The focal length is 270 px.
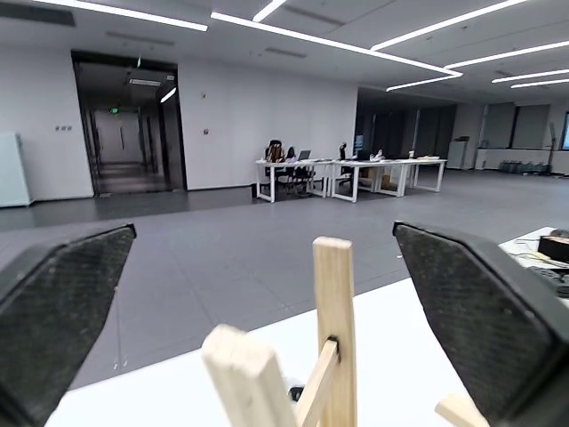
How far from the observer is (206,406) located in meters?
0.35

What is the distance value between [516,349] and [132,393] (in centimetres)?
44.3

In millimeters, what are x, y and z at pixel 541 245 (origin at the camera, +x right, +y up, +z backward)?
(793, -65, -819)

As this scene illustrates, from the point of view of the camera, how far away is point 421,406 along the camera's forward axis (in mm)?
358

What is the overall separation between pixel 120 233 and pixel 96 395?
0.40 m

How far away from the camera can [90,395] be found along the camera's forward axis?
35.3cm

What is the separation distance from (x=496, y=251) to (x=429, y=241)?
0.02 m

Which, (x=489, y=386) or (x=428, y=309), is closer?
(x=489, y=386)

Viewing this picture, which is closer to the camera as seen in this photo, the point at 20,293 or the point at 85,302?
the point at 20,293

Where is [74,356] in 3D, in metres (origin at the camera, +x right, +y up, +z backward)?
(-0.053, -0.033, -0.068)

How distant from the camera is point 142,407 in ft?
1.12

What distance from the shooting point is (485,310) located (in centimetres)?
5.8

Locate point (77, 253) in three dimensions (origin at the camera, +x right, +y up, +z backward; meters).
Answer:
(-0.053, -0.008, -0.070)

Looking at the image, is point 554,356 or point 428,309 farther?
point 428,309

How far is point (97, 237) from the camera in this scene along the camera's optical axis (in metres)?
0.08

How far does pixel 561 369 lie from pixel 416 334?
0.54 m

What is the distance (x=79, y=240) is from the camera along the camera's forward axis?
7.1 centimetres

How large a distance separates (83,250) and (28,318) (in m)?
0.02

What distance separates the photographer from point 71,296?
6.7cm

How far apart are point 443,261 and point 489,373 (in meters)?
0.03

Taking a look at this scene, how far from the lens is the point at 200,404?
1.150 feet
